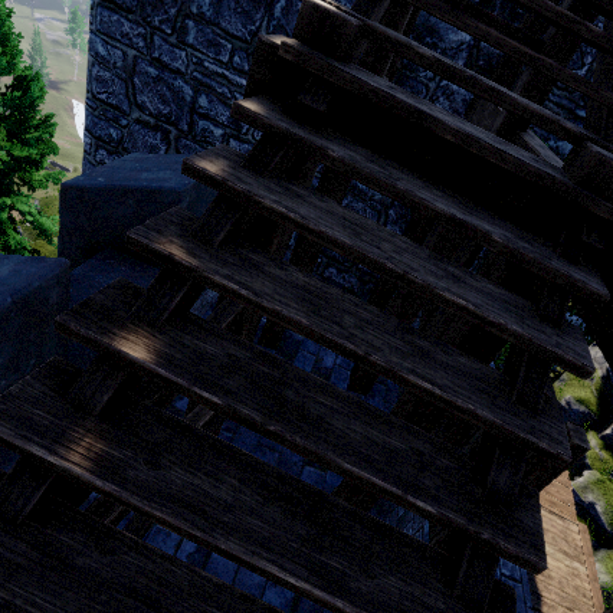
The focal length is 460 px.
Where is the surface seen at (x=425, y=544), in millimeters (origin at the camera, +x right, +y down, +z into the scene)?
(417, 834, 1504)

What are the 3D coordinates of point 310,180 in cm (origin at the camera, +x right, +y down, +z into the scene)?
(3, -71, 275)

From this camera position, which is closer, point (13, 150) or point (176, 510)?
point (176, 510)

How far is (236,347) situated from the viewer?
172 centimetres

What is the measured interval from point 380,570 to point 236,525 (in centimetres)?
48

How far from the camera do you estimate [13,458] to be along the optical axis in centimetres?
306

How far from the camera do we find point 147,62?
26.0ft

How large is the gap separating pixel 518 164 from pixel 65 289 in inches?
117

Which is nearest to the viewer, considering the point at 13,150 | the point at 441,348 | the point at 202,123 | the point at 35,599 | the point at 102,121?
the point at 35,599

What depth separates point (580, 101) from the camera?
620cm

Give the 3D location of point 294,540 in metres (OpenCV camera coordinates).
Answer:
(-0.03, 0.73, 1.37)

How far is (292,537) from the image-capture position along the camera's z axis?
4.51 ft

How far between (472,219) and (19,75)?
17.4m

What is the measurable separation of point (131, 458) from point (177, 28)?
7.76 m

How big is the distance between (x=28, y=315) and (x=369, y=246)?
2.35 meters

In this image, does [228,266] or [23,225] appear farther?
[23,225]

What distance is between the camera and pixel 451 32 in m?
6.38

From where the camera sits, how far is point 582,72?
6.08 m

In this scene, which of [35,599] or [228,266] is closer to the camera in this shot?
[35,599]

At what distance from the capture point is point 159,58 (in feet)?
25.7

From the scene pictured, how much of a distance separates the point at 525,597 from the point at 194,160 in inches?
158

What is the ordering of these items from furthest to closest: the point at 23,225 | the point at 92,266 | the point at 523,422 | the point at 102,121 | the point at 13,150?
the point at 23,225
the point at 13,150
the point at 102,121
the point at 92,266
the point at 523,422

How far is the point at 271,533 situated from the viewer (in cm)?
136
